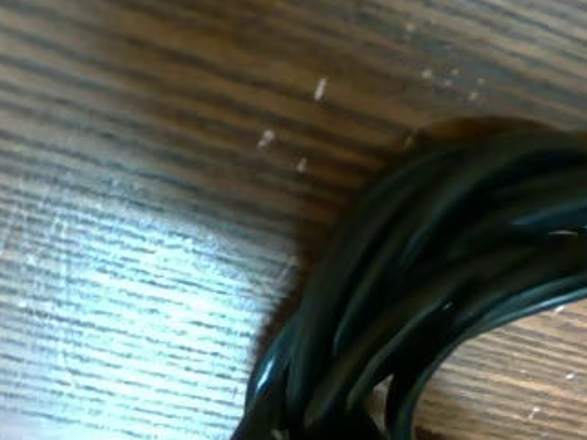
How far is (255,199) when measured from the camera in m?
0.093

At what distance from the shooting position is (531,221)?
3.48 inches

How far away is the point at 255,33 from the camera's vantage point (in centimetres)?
8.0

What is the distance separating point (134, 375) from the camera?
0.364 feet

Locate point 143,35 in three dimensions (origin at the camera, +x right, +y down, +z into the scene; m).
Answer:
(-0.020, -0.025, 0.080)

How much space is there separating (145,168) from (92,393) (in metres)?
0.049

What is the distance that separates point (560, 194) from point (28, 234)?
82 mm

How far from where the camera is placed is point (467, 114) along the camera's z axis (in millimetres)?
86

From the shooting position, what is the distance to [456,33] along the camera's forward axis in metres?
0.080

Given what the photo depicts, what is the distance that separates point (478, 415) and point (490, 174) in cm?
5.7

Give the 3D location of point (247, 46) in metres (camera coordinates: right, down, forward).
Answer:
(-0.006, -0.024, 0.080)

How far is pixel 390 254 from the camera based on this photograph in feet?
0.296

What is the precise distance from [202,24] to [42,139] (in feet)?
0.095

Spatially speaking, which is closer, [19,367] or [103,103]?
[103,103]

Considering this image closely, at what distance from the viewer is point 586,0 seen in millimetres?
78

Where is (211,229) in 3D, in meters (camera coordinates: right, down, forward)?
(-0.013, 0.001, 0.095)

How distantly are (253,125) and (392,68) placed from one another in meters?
0.021

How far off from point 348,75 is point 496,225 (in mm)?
32

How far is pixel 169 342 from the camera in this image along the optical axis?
10.7cm

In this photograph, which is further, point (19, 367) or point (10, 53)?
point (19, 367)

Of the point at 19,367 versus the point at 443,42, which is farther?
the point at 19,367
